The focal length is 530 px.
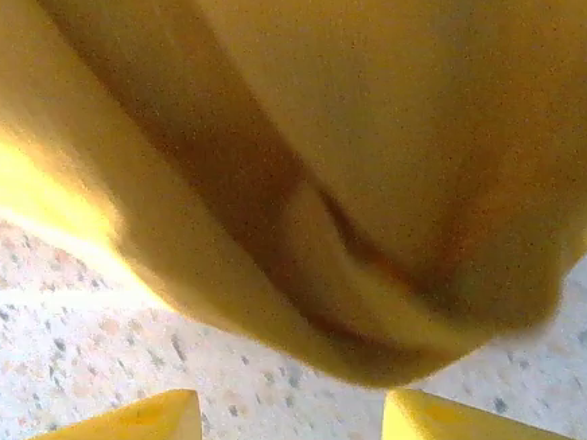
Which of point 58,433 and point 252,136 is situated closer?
point 58,433

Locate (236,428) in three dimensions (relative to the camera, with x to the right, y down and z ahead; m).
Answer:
(-0.013, 0.049, 0.123)

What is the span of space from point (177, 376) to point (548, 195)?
88 millimetres

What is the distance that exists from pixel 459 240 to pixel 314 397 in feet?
0.160

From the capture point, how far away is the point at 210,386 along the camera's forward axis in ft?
0.396

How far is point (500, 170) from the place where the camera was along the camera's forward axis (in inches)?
4.01

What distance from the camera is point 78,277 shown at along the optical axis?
0.115 meters

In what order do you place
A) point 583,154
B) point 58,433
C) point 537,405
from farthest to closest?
point 537,405
point 583,154
point 58,433

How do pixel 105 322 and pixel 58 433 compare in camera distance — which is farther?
pixel 105 322

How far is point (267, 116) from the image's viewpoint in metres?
0.102

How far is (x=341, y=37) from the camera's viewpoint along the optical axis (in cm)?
9.7

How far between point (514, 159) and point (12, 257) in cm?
10.7

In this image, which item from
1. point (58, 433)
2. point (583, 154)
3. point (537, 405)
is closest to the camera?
point (58, 433)

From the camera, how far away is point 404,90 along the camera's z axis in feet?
0.325

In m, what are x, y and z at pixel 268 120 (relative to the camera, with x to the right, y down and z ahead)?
(-0.005, -0.019, 0.102)

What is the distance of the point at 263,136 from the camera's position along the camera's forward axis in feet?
0.338

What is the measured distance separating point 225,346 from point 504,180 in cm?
6.8

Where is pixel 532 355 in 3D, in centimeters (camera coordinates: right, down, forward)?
(5.2, 3.0, 11.5)

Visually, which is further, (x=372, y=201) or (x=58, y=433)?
(x=372, y=201)

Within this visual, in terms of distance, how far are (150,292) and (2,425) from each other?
0.054m

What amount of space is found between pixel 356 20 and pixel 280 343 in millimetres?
65

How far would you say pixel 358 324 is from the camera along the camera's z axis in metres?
0.106

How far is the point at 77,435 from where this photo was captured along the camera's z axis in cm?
7.3
